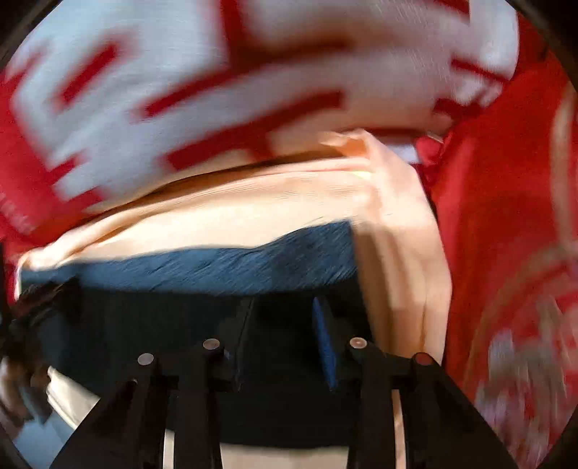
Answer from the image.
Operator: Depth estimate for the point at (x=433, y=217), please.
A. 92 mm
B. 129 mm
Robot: B
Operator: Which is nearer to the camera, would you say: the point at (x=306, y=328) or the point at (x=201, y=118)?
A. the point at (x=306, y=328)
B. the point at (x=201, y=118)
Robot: B
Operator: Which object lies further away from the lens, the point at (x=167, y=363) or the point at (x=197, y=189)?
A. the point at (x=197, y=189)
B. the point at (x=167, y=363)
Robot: A
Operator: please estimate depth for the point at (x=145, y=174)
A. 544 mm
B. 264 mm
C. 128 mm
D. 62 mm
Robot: C
